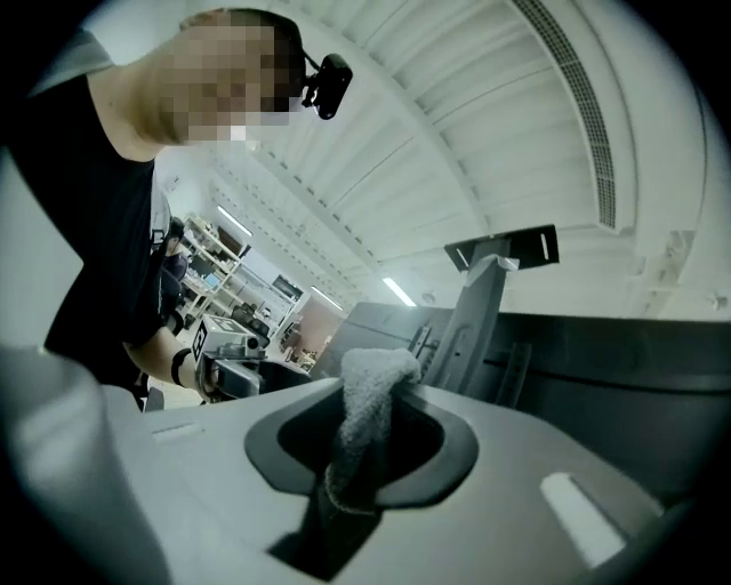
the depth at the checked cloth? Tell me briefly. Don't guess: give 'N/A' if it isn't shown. N/A
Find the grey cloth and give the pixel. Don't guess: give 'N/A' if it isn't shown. (368, 394)
